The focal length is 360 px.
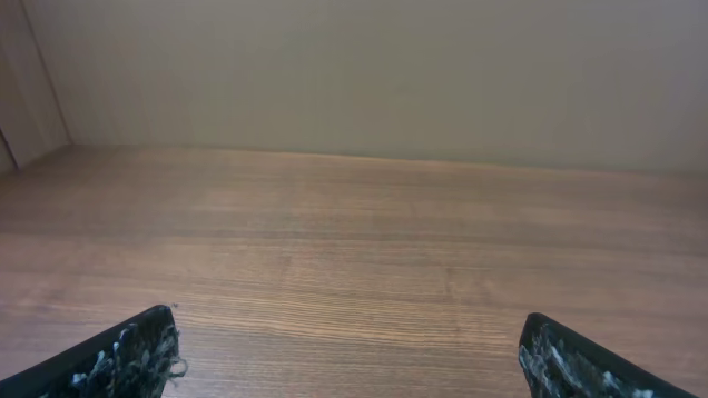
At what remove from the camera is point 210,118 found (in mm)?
627

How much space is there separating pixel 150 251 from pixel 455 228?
0.351 m

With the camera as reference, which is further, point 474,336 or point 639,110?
point 639,110

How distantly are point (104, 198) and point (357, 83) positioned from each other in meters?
0.403

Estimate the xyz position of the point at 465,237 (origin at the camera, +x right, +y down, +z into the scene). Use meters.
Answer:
(0.133, 0.046, 0.430)

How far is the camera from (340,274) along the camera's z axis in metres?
0.367

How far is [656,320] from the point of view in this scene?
325 millimetres

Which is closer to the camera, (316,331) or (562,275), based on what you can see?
(316,331)

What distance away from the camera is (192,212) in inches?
18.04

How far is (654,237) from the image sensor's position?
0.440 meters

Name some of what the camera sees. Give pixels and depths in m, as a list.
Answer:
- plain beige wall (364, 66): 0.568 m

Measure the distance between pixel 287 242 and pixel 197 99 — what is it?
35.5 cm

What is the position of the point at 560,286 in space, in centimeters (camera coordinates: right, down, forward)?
(20.8, 8.8, 36.1)

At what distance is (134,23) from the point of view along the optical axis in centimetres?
55.8

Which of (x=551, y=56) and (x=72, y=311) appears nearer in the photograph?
(x=72, y=311)

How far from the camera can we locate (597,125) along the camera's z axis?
0.589m

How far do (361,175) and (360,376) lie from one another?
342mm

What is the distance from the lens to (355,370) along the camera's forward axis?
273 millimetres
